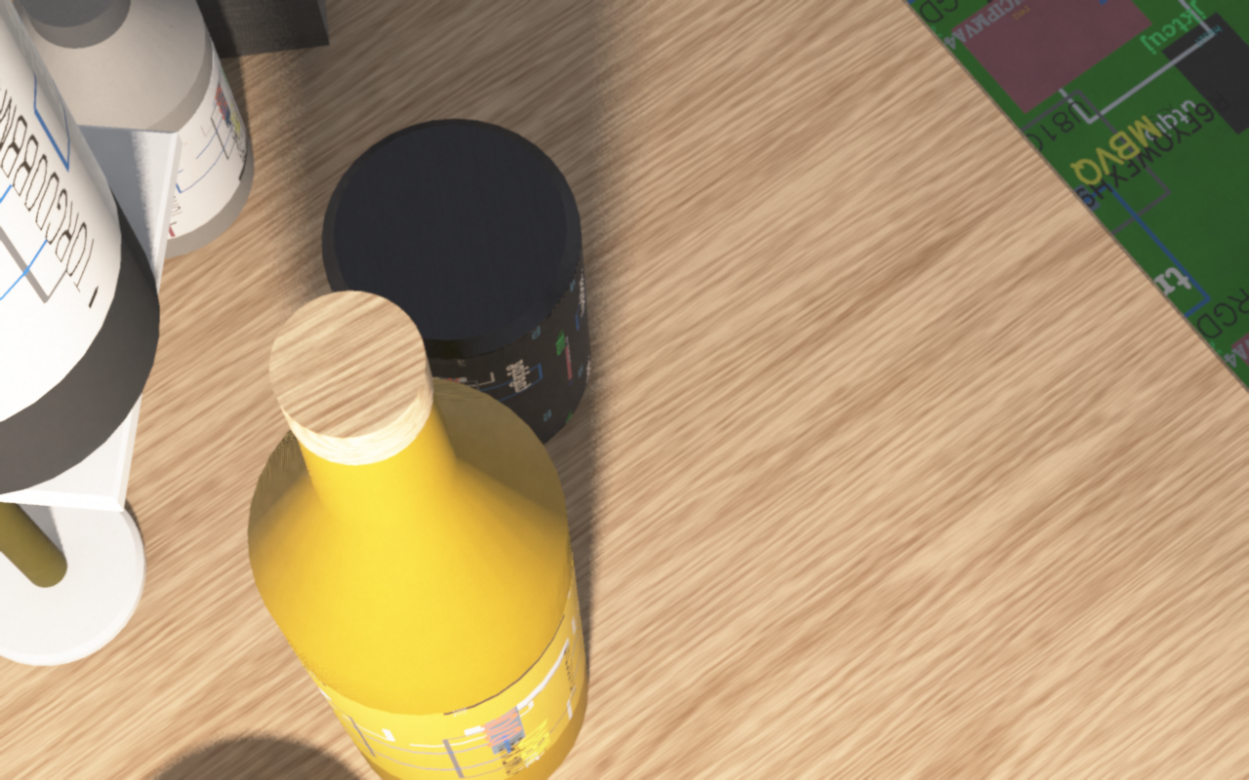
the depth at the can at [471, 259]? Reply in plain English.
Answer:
Approximately 666 mm.
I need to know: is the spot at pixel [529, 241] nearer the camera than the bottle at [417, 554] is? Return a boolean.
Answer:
false
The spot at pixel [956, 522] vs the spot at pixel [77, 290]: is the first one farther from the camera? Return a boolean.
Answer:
true
